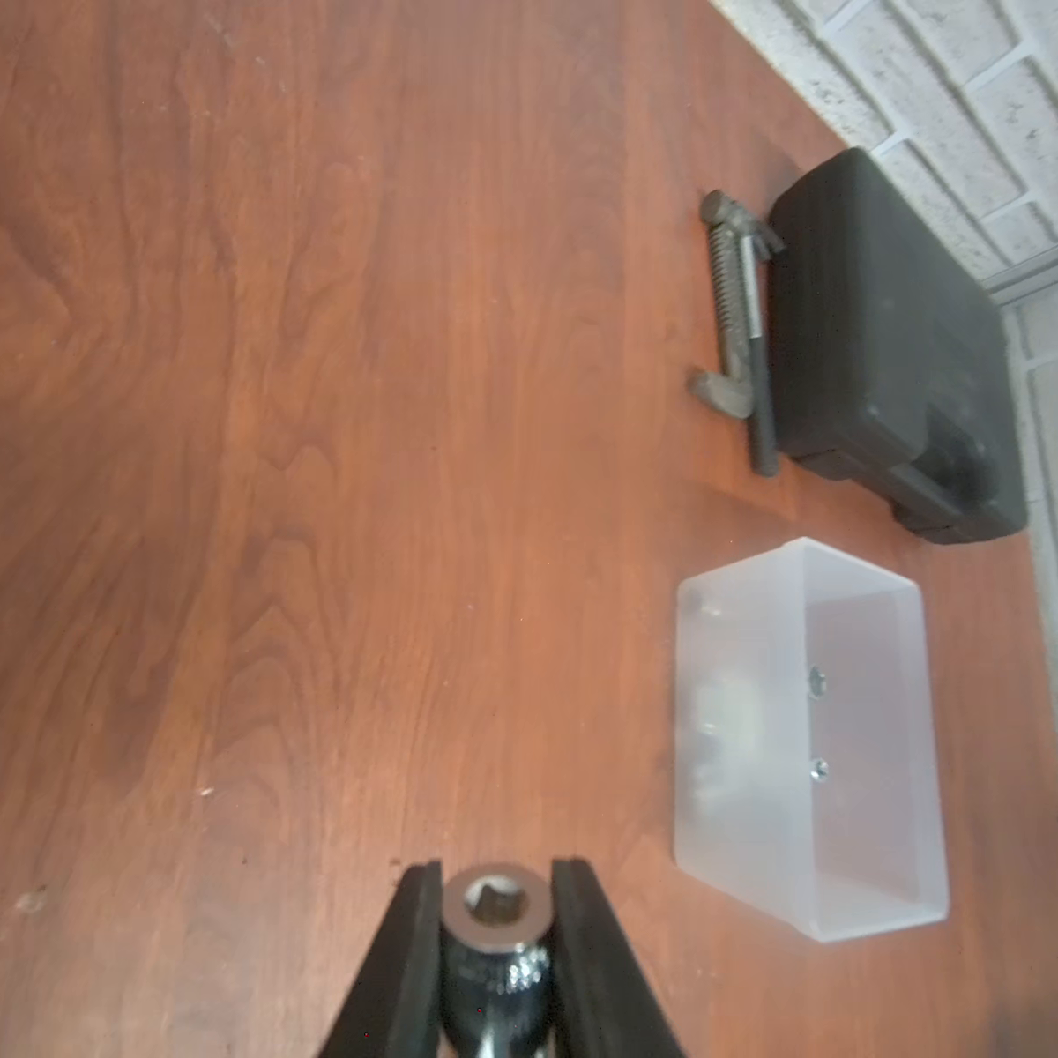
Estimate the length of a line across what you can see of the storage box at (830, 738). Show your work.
Physical size ≈ 12.7 cm
Edge pixels: (676, 752), (933, 729)
Size in the image = sqrt((933 - 676)^2 + (752 - 729)^2) = 258 px
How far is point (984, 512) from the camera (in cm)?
41.6
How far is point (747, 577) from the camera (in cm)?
27.0
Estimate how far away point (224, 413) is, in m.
0.20
